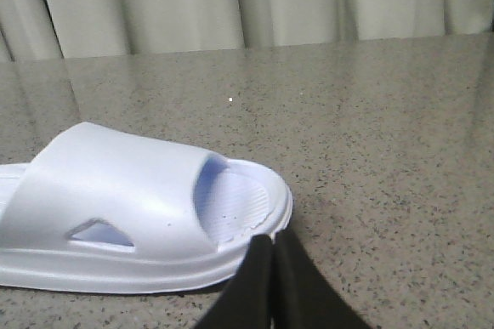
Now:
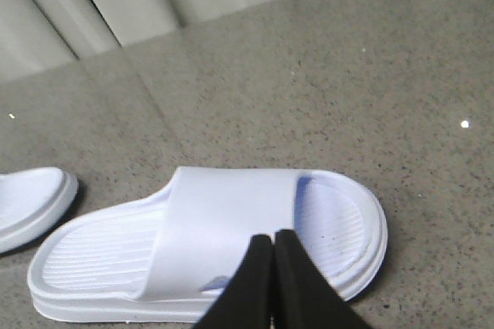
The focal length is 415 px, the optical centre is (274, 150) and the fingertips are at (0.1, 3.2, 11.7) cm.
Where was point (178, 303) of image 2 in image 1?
[36, 256]
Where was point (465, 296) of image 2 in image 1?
[361, 288]
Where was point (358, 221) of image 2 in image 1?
[264, 202]
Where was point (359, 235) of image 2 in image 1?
[262, 212]
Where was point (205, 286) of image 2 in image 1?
[75, 232]
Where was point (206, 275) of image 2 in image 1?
[77, 215]
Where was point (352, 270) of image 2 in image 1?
[246, 237]
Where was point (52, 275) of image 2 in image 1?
out of view
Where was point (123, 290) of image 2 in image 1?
out of view
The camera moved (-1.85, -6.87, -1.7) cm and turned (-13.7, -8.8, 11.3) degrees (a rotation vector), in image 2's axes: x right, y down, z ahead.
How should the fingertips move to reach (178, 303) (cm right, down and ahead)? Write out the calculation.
Match in image 1: (36, 256)
Lens distortion: small
With the camera's turn undone = (36, 256) rotated by (13.7, 8.8, -11.3) degrees = (135, 185)
Shift in y = 185 - 303 = -118 px
Pixels from centre = 185 - 150 = 35 px
Depth = (focal length * move down - pixels from centre * move ahead) / shift = (415 * (-6.87) - 35 * (-1.7)) / (-118) = (-2851.05 - (-59.5)) / (-118) = -2791.55 / (-118) = 23.7 cm
Right of the camera = (x - centre x) * depth / focal length = (178 - 274) * 23.7 / 415 = -5.5 cm
Down from the camera = (y - centre y) * depth / focal length = (303 - 150) * 23.7 / 415 = 8.7 cm
From the fingertips = (right, down, depth) - fingertips = (-5.5, 8.7, 23.7) - (0.1, 3.2, 11.7) = (-5.6, 5.5, 12.0) cm
Is that point where the fingertips would close? no
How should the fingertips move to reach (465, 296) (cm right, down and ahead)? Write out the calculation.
Match in image 1: (361, 288)
Lens distortion: small
With the camera's turn undone = (361, 288) rotated by (13.7, 8.8, -11.3) degrees = (441, 163)
Shift in y = 163 - 296 = -133 px
Pixels from centre = 163 - 150 = 13 px
Depth = (focal length * move down - pixels from centre * move ahead) / shift = (415 * (-6.87) - 13 * (-1.7)) / (-133) = (-2851.05 - (-22.1)) / (-133) = -2828.95 / (-133) = 21.3 cm
Right of the camera = (x - centre x) * depth / focal length = (465 - 274) * 21.3 / 415 = 9.8 cm
Down from the camera = (y - centre y) * depth / focal length = (296 - 150) * 21.3 / 415 = 7.5 cm
From the fingertips = (right, down, depth) - fingertips = (9.8, 7.5, 21.3) - (0.1, 3.2, 11.7) = (9.7, 4.3, 9.6) cm
Is that point where the fingertips would close? no
